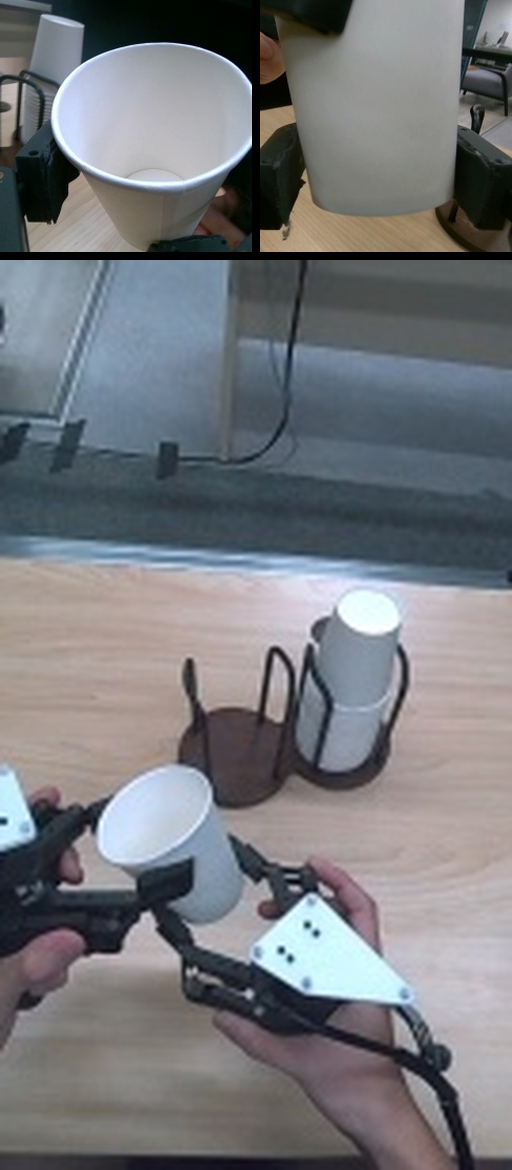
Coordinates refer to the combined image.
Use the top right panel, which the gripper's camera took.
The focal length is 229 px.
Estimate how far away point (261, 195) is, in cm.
6.8
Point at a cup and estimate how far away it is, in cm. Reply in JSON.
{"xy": [372, 110], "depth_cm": 5.9}
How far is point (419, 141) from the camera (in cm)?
6.3
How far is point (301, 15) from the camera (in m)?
0.060
